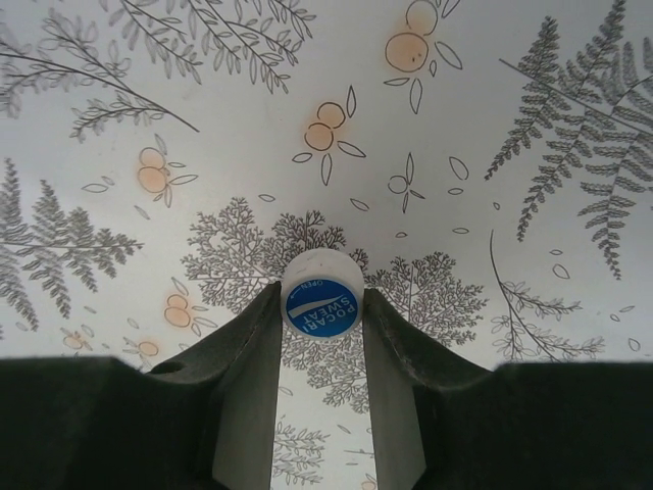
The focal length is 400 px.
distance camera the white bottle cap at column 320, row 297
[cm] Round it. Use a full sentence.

Looking through the camera, the white bottle cap at column 320, row 297 is about 13 centimeters away.

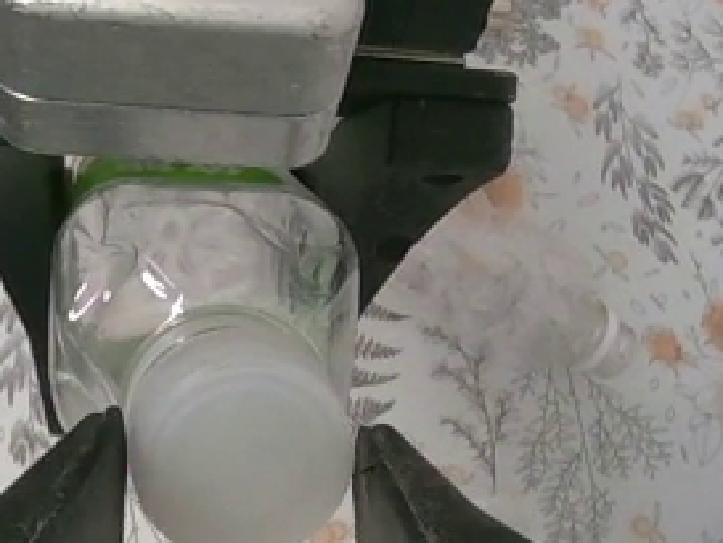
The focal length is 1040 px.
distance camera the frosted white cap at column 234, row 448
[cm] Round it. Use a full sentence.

Looking through the camera, the frosted white cap at column 234, row 448 is about 14 centimeters away.

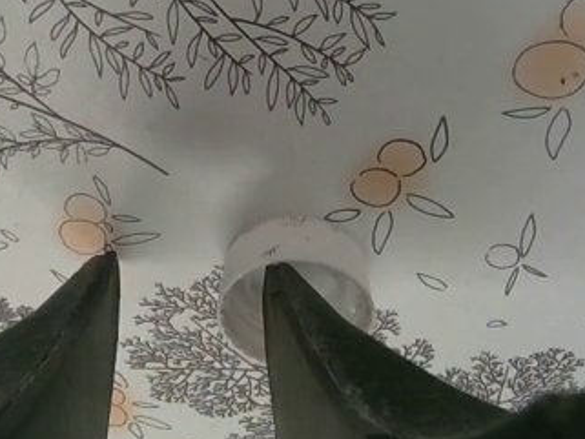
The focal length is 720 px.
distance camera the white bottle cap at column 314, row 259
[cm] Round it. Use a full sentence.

Looking through the camera, the white bottle cap at column 314, row 259 is about 15 centimeters away.

